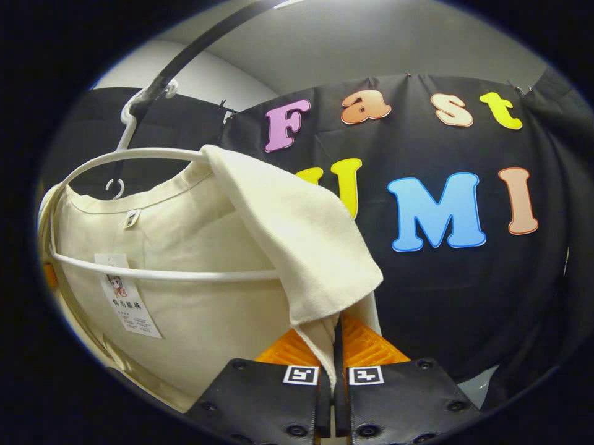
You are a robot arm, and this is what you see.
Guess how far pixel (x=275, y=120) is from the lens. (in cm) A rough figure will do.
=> Depth: 94 centimeters.
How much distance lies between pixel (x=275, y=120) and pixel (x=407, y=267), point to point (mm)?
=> I get 1017 millimeters.
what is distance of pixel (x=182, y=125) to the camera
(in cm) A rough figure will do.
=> Estimated at 96 centimeters.
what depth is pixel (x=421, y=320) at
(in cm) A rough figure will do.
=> Close to 54 centimeters.
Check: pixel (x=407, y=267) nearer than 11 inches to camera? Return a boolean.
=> False
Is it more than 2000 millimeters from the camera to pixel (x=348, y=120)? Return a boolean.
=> False
